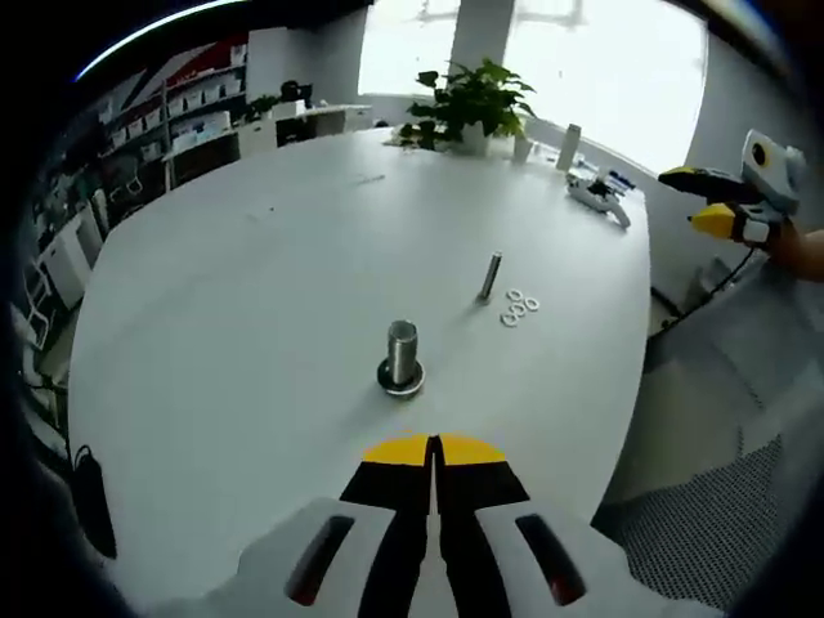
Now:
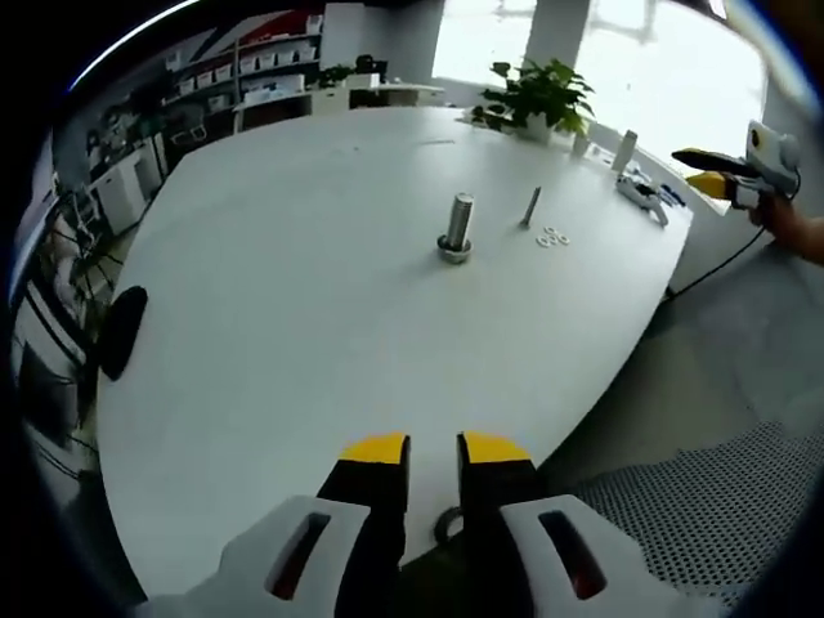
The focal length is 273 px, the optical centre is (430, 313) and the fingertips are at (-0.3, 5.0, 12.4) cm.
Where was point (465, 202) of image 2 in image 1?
[407, 341]
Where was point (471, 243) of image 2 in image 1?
[422, 368]
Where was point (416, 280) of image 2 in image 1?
[362, 431]
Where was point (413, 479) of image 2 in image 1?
out of view
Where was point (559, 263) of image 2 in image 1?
[531, 343]
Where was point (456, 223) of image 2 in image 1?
[397, 358]
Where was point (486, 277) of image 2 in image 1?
[446, 401]
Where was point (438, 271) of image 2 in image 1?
[386, 414]
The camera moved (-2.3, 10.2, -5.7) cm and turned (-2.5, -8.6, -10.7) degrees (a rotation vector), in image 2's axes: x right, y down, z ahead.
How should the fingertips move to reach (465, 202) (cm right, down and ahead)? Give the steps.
In image 1: (407, 341)
Lens distortion: small
Corrected for the turn = (407, 341) rotated by (2.5, 8.6, 10.7) degrees = (444, 328)
Disparity in y = 328 − 202 = 126 px
Pixels from centre = 328 − 313 = 15 px
Depth = (focal length × move down − pixels from centre × move ahead) ÷ disparity = (273 × 10.2 − 15 × (-5.7)) ÷ 126 = (2784.6 − (-85.5)) ÷ 126 = 2870.1 ÷ 126 = 22.8 cm
Right of the camera ≈ 3.1 cm
Down from the camera ≈ -9.9 cm
From the fingertips = (right, down, depth) − fingertips = (3.1, -9.9, 22.8) − (-0.3, 5.0, 12.4) = (3.4, -14.9, 10.4) cm
Between the fingers? no
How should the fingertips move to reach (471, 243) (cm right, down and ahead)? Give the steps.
In image 1: (422, 368)
Lens distortion: small
Corrected for the turn = (422, 368) rotated by (2.5, 8.6, 10.7) degrees = (454, 357)
Disparity in y = 357 − 243 = 114 px
Pixels from centre = 357 − 313 = 44 px
Depth = (focal length × move down − pixels from centre × move ahead) ÷ disparity = (273 × 10.2 − 44 × (-5.7)) ÷ 114 = (2784.6 − (-250.8)) ÷ 114 = 3035.4 ÷ 114 = 26.6 cm
Right of the camera ≈ 4.1 cm
Down from the camera ≈ -7.0 cm
From the fingertips = (right, down, depth) − fingertips = (4.1, -7.0, 26.6) − (-0.3, 5.0, 12.4) = (4.4, -12.0, 14.2) cm
Between the fingers? no
